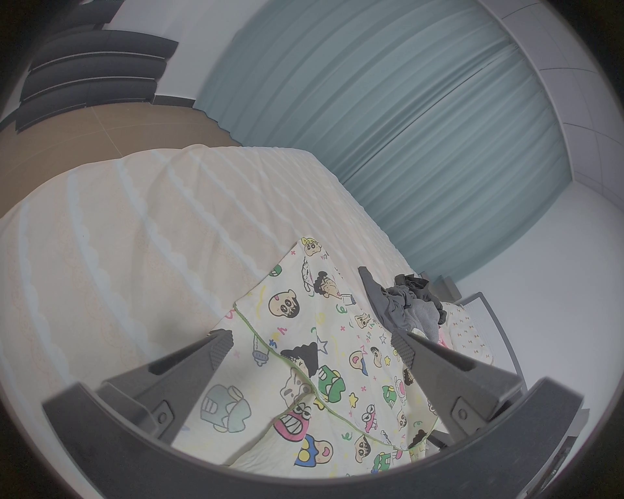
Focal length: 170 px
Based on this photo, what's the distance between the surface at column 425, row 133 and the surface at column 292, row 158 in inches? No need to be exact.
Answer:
Around 43 inches
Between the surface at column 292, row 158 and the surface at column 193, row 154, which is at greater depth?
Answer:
The surface at column 292, row 158
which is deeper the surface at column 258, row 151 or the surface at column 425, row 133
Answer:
The surface at column 425, row 133
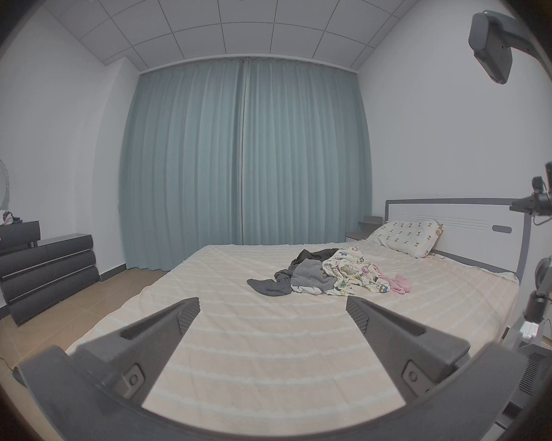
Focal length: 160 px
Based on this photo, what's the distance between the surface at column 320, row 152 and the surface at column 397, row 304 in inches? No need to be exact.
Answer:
Around 68 inches
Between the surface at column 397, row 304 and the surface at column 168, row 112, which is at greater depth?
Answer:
The surface at column 168, row 112
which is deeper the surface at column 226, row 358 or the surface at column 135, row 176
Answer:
The surface at column 135, row 176
